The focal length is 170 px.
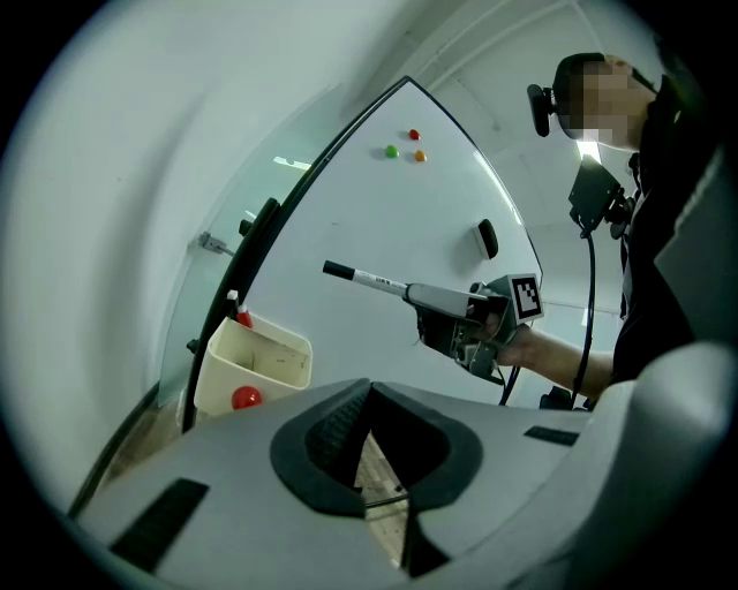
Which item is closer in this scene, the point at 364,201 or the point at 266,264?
the point at 266,264

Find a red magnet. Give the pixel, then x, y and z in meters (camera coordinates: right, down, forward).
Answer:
(245, 398), at (-0.122, 0.103, 0.135)

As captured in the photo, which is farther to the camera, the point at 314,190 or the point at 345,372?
the point at 345,372

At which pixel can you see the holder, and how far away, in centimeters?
(255, 363), 19.4 centimeters

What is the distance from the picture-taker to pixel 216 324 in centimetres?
20.0

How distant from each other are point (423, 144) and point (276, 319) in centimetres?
49.5

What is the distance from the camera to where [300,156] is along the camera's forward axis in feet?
3.41

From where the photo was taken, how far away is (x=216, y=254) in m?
0.73

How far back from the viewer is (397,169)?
0.31 metres

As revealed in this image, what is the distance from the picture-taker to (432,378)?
1.347 ft

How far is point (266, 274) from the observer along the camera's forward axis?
0.790 feet

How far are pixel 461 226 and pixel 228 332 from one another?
51.7cm

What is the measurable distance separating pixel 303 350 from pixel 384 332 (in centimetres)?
16.1

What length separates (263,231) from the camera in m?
0.22

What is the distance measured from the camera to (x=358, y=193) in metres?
0.28

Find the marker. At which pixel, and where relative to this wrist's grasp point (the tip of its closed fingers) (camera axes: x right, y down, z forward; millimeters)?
(369, 280), offset (-7, -68, 90)

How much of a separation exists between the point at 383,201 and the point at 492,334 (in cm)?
28.5

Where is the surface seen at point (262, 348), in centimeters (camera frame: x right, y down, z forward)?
(-13.7, 7.1, 19.9)

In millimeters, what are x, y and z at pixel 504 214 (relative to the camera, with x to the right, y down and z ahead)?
(490, -285, 505)

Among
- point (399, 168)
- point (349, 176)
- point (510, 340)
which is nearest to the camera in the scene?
point (510, 340)
